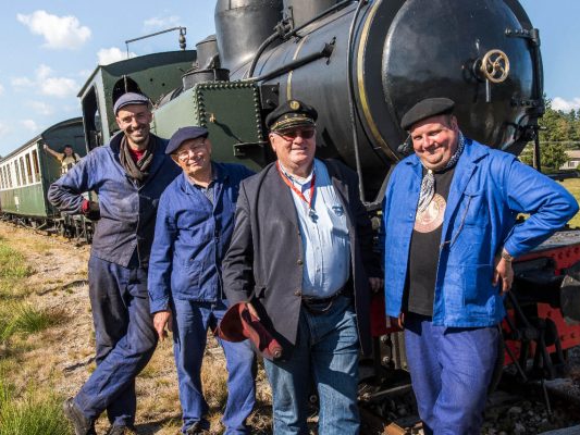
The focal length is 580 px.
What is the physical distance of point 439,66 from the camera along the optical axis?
333 cm

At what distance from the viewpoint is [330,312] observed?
2422 millimetres

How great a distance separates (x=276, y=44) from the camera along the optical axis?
509 centimetres

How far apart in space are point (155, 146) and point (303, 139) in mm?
1232

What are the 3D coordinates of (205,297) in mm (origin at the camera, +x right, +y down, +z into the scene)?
(-437, 411, 2992)

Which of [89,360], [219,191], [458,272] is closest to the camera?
[458,272]

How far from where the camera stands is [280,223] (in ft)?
7.68

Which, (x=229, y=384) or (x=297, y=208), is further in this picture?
(x=229, y=384)

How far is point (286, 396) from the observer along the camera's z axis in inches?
96.0

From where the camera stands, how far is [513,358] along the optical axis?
9.17 ft

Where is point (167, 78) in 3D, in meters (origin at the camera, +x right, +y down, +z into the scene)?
(-1.59, -1.80, 7.53)

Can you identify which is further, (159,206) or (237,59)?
(237,59)

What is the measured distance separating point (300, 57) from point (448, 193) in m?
2.04

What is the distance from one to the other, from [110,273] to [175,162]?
0.74m

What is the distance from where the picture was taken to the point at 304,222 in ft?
7.78

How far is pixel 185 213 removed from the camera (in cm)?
294

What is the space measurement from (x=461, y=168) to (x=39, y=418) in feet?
8.61

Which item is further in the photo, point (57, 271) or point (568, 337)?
point (57, 271)

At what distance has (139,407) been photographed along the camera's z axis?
12.9ft

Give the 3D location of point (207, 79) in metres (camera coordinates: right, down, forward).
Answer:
(-0.69, -1.15, 4.85)

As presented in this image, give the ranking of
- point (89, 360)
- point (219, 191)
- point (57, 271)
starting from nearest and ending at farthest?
point (219, 191) < point (89, 360) < point (57, 271)

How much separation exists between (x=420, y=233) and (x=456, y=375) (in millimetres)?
582

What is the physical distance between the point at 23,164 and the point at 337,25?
15568mm
